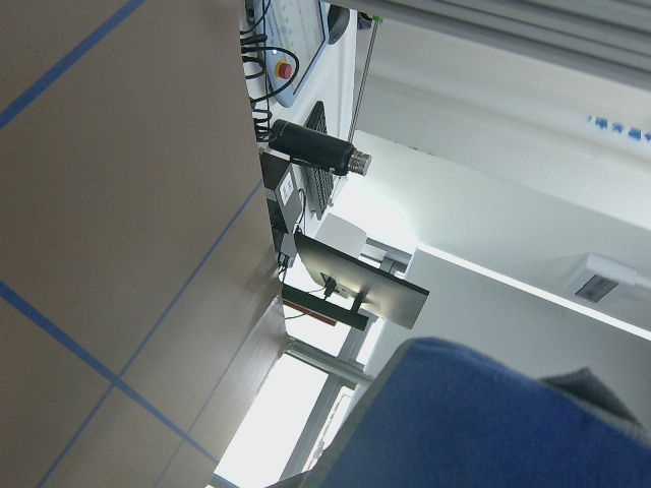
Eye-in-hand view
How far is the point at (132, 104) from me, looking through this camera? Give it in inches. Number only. 17.1
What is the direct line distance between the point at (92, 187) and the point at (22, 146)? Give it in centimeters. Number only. 8.6
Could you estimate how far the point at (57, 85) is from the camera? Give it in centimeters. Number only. 35.7
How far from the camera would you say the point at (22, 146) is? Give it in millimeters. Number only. 351
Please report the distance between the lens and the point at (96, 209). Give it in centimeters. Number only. 45.1
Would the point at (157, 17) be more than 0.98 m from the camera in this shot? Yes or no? No
